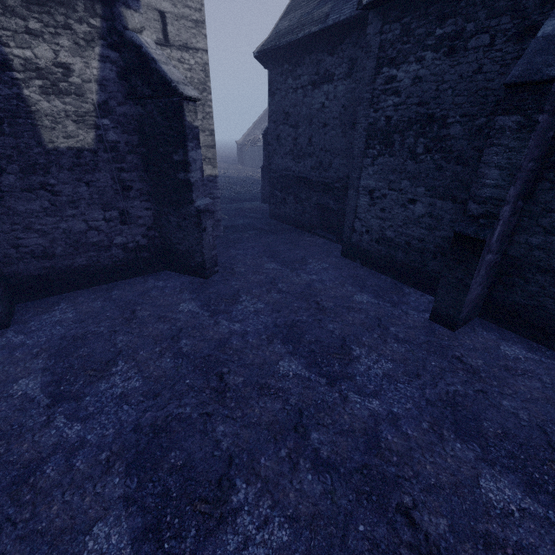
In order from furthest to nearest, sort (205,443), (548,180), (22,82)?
1. (22,82)
2. (548,180)
3. (205,443)

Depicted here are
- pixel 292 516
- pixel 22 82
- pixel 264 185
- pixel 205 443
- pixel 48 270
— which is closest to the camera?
pixel 292 516

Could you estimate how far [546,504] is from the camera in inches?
133

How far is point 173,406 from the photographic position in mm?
4562

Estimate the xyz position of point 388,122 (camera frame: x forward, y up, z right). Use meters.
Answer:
(7.54, 4.21, 3.03)

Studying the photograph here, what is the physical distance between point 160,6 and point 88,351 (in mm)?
10080

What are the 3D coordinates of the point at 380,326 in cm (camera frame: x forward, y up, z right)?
(652, -115, 241)

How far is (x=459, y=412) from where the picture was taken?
4492mm

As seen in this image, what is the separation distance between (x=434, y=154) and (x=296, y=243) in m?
5.89

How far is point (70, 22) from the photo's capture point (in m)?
5.92

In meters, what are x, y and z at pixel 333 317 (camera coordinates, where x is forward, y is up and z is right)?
(6.82, -0.99, 1.37)

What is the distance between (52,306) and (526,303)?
1127 centimetres

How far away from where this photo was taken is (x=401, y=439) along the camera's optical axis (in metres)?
4.09

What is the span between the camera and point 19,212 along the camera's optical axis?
662 centimetres

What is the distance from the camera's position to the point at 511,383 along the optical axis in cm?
502

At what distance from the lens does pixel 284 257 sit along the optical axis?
10219 millimetres

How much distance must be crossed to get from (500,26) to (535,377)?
6641mm

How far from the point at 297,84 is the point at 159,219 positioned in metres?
7.70

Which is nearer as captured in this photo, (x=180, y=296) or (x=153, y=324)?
(x=153, y=324)

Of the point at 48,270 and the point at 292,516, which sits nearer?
the point at 292,516

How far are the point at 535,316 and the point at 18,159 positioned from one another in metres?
11.9

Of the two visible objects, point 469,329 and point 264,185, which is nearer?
point 469,329

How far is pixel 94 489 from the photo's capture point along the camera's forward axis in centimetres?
349
